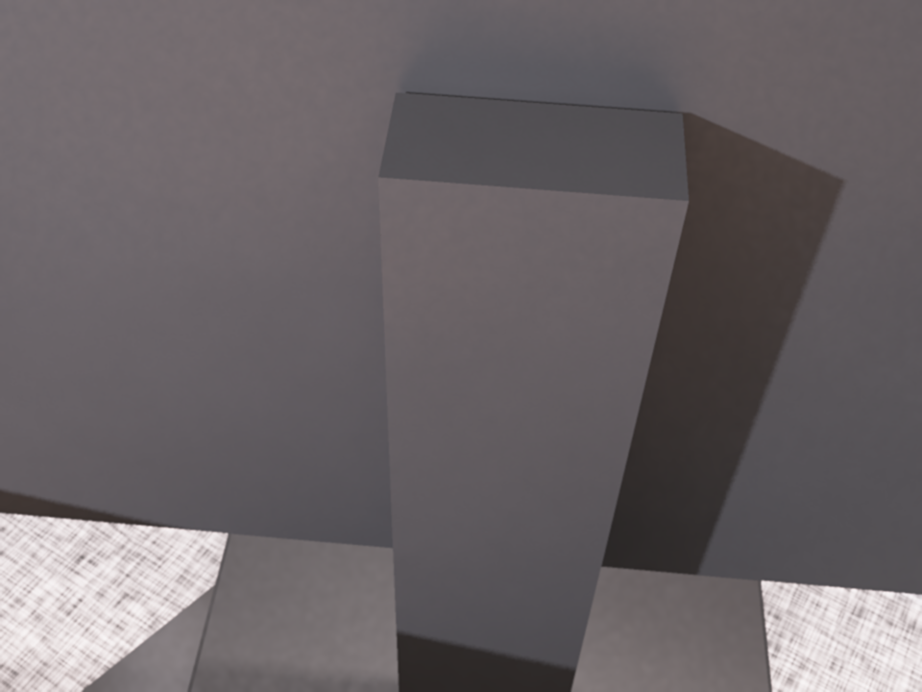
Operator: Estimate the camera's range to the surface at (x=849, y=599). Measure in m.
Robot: 0.459
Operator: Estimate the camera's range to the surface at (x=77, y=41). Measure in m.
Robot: 0.213
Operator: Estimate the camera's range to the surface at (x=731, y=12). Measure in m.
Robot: 0.197
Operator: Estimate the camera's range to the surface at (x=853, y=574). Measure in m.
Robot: 0.334
